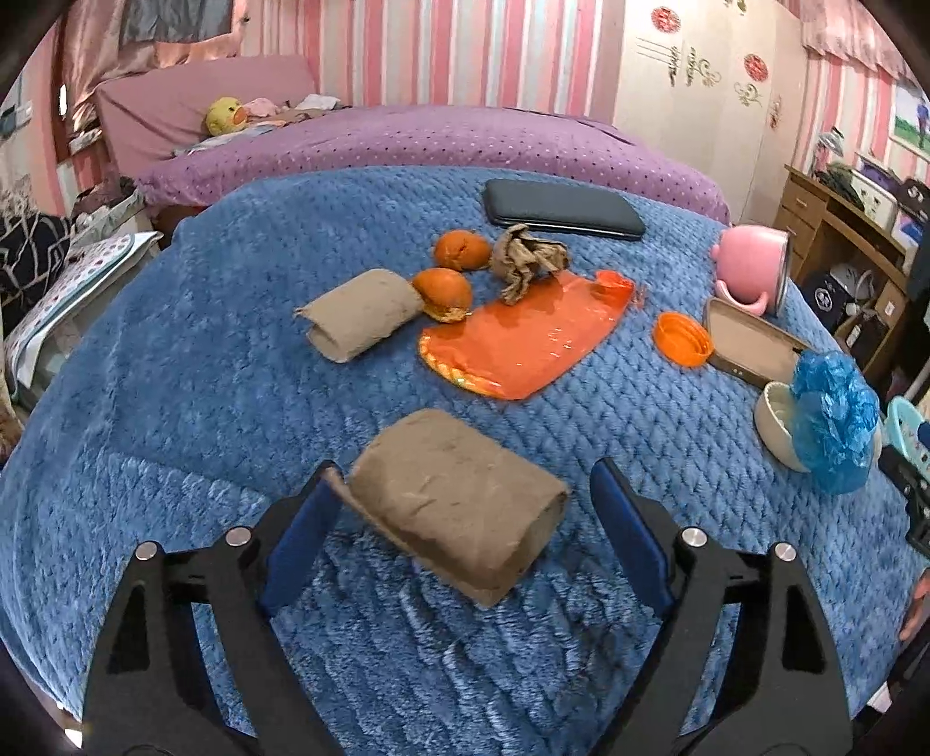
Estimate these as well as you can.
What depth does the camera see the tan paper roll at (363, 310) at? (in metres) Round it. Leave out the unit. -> 0.17
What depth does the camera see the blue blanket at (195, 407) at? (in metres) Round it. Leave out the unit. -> 0.14
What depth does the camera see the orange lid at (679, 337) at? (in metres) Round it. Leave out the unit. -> 0.19
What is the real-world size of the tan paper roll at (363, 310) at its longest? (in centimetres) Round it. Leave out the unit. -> 6
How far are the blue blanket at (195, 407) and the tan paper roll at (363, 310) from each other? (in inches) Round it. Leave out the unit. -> 4
